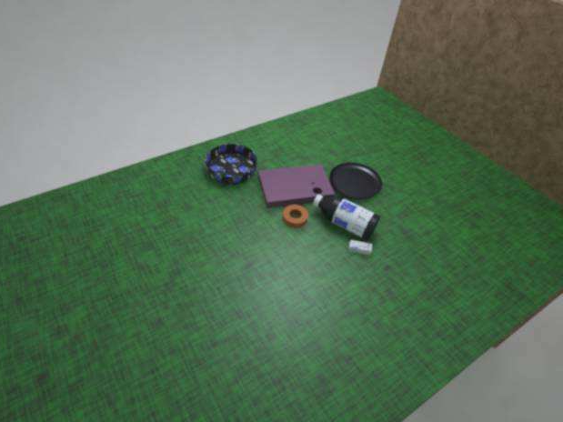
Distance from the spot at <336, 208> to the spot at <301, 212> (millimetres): 94
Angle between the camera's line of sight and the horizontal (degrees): 47
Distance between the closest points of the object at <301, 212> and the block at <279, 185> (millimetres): 16
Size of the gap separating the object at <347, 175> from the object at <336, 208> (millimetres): 55
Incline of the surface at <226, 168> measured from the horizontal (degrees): 0
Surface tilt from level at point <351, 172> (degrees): 0
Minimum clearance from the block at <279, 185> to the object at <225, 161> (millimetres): 9
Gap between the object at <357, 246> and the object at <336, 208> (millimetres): 8
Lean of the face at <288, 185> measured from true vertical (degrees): 90
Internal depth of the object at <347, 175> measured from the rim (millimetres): 9
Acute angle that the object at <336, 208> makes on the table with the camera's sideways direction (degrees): 33
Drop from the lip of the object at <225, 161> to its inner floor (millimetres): 32
